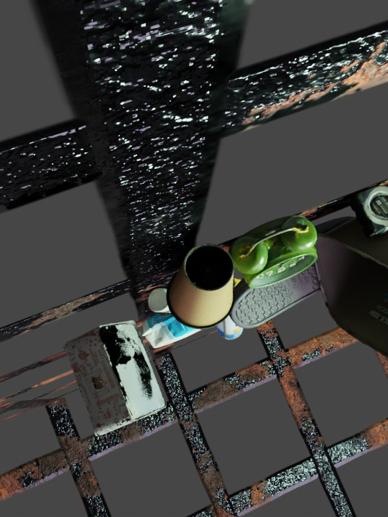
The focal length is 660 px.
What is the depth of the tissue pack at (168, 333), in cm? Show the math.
Edges: (153, 348), (199, 329)
Physical size across the view ≈ 9.6 cm
Size in the image = √((199 - 153)² + (348 - 329)²) = 50 px
Depth = focal length × physical size / size in the image = 660 × 9.6 / 50 = 126.7 cm
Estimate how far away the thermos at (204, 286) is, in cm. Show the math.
Edges: (200, 245), (200, 329)
Physical size across the view ≈ 10.8 cm
Size in the image = 329 - 245 = 84 px
Depth = focal length × physical size / size in the image = 660 × 10.8 / 84 = 84.9 cm
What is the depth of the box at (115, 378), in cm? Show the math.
Edges: (98, 326), (132, 422)
Physical size across the view ≈ 19.1 cm
Size in the image = √((132 - 98)² + (422 - 326)²) = 102 px
Depth = focal length × physical size / size in the image = 660 × 19.1 / 102 = 123.6 cm
